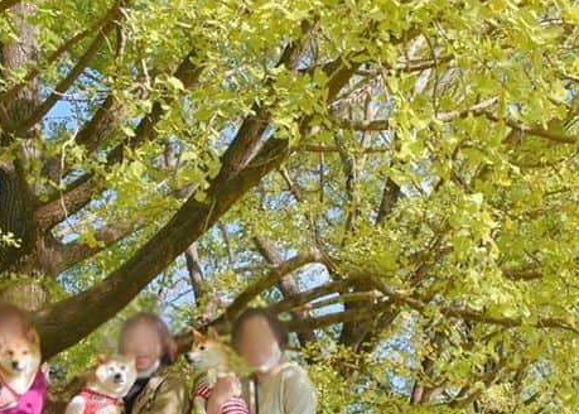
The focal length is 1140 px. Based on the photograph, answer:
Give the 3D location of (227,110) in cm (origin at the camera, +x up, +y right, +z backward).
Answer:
(60, -39, -720)

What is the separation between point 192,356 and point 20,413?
1022 mm

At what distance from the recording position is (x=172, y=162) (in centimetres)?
1223

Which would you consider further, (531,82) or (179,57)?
(179,57)

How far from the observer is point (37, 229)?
1017 cm

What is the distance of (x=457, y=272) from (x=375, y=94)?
13.6ft

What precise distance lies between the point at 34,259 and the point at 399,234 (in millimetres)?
3321

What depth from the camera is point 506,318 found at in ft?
31.7

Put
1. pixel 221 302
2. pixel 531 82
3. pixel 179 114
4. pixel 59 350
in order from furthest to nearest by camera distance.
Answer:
pixel 221 302
pixel 59 350
pixel 179 114
pixel 531 82

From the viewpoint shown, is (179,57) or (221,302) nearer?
(179,57)

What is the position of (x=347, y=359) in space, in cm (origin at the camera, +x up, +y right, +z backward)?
(-170, 65, -1266)

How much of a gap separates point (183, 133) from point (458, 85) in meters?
2.00

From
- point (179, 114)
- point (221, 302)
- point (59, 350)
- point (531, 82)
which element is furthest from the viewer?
point (221, 302)

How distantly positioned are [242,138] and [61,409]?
3.44 m

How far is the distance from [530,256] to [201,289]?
426 cm

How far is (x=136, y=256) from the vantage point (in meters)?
8.13

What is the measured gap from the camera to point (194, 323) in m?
10.7

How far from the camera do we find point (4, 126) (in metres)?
9.90

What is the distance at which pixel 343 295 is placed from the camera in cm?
1056

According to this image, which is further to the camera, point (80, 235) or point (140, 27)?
point (80, 235)

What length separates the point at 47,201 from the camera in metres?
10.1

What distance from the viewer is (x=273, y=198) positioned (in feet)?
48.2

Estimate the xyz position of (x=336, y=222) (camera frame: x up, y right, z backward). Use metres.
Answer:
(-0.19, 0.54, -13.31)
